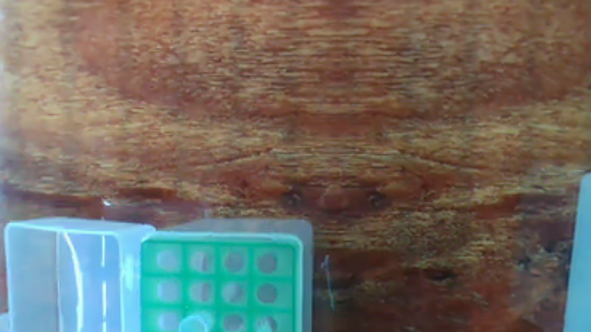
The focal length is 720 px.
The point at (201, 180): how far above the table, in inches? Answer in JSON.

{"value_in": 0.0}

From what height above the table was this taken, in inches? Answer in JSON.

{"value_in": 19.9}

